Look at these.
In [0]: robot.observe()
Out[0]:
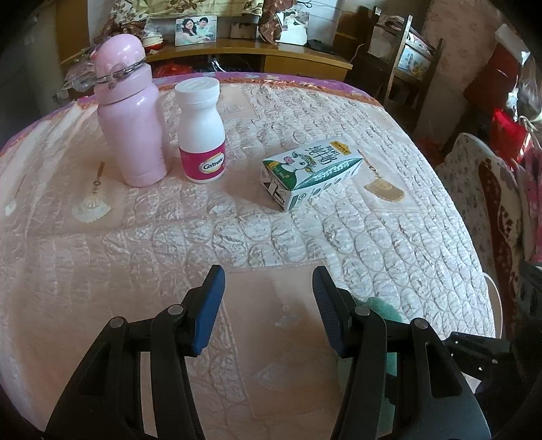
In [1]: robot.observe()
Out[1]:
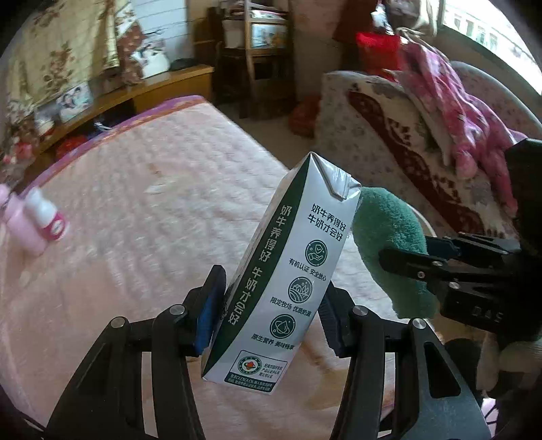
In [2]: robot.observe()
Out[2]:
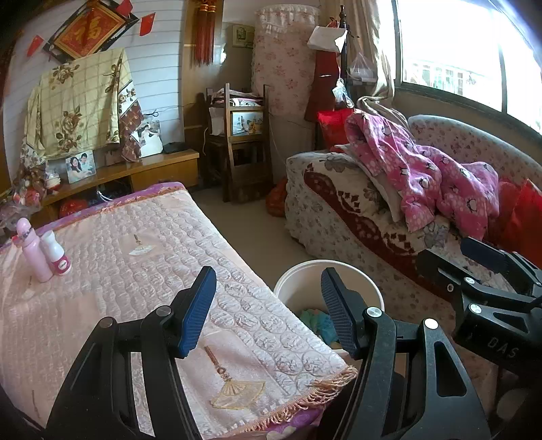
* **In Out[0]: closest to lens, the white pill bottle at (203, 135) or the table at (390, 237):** The white pill bottle.
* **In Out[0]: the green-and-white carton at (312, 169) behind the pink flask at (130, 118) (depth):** 60 millimetres.
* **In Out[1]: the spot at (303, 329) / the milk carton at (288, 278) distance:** 26 millimetres.
